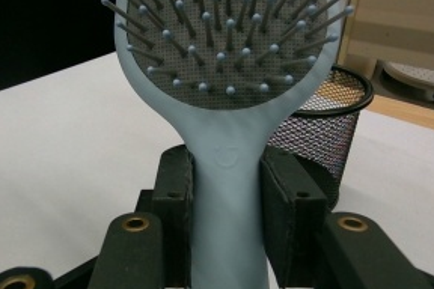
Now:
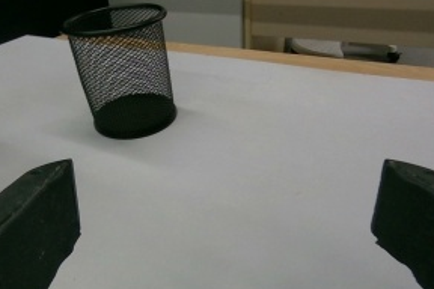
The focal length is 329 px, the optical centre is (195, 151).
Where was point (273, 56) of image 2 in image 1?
[428, 114]
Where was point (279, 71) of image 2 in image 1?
out of view
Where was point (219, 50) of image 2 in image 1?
hidden
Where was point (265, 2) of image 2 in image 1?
[371, 21]
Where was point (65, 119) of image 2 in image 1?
hidden
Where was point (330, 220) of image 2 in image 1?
out of view
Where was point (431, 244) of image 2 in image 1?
on the gripper
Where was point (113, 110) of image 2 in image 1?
hidden
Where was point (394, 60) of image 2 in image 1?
out of view
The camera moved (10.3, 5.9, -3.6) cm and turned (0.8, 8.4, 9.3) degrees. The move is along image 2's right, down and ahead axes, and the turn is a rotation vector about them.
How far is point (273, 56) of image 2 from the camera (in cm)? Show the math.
Match in image 1: (428, 114)
Lens distortion: small
Without the rotation = (428, 114) rotated by (-0.8, -8.4, -9.3) degrees = (354, 91)
Parallax in x = 354 - 273 = 81 px
Pixels from centre = 354 - 195 = 159 px
Depth = (focal length × move right - pixels from centre × move ahead) / parallax = (329 × 10.3 - 159 × (-3.6)) / 81 = (3388.7 - (-572.4)) / 81 = 3961.1 / 81 = 48.9 cm
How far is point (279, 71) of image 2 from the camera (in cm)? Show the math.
Match in image 1: out of view, so can't triangulate
Estimated depth ≈ 39.5 cm
